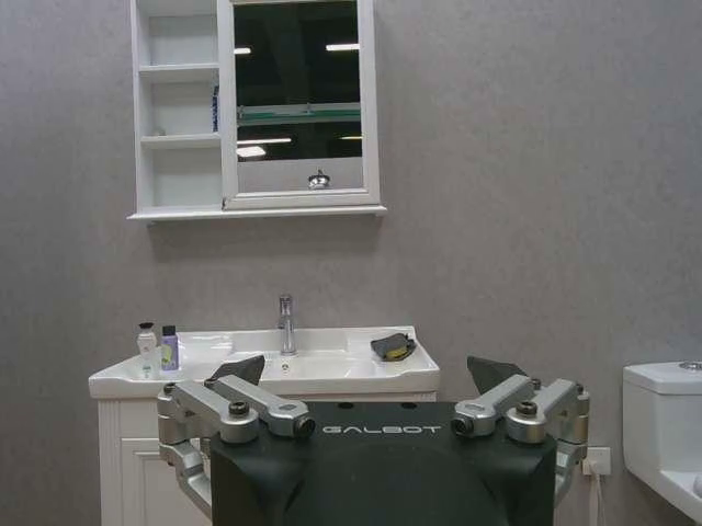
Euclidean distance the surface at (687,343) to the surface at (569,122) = 0.81 m.
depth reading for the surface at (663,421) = 1.21 m.
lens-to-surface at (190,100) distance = 1.38 m.
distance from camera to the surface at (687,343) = 1.35 m.
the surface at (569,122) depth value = 1.36 m.
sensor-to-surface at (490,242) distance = 1.37 m.
